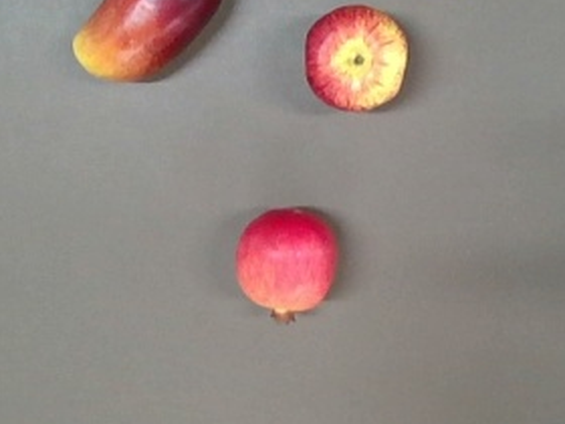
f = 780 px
If I drew a straight line from the pomegranate at (285, 261) to the apple at (358, 45), how long would it be?
[1] 41 cm
[2] 16 cm
[3] 10 cm
[4] 25 cm
Answer: [2] 16 cm
will need to grip the apple at (358, 45), how wide is it
[1] 12 cm
[2] 7 cm
Answer: [2] 7 cm
For a two-finger grasp, how wide is the pomegranate at (285, 261)?
[1] 8 cm
[2] 17 cm
Answer: [1] 8 cm
please estimate depth for the pomegranate at (285, 261)
[1] 26 cm
[2] 12 cm
[3] 122 cm
[4] 57 cm
Answer: [4] 57 cm
What's the distance to the apple at (358, 45) from the camera position?
[1] 53 cm
[2] 91 cm
Answer: [1] 53 cm
